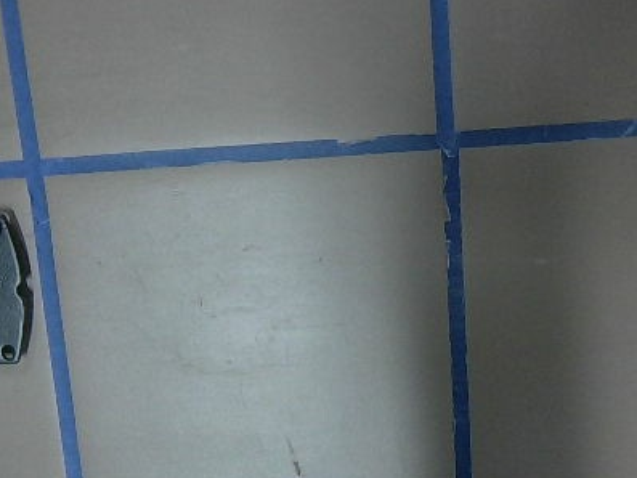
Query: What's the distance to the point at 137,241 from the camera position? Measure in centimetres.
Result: About 44.4 centimetres.
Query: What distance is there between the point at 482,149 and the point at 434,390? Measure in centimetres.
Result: About 14.7 centimetres.
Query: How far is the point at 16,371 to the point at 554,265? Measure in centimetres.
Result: About 32.9 centimetres.
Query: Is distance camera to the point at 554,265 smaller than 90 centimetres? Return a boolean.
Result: True
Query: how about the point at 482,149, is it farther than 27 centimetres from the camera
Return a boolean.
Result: True
